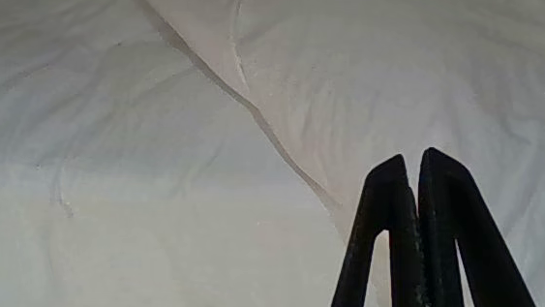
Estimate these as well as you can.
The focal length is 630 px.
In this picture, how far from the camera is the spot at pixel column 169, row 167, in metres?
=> 0.510
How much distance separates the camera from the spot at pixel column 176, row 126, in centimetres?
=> 52.7
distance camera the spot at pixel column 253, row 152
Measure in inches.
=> 19.6
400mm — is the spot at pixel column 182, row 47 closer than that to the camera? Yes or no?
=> No
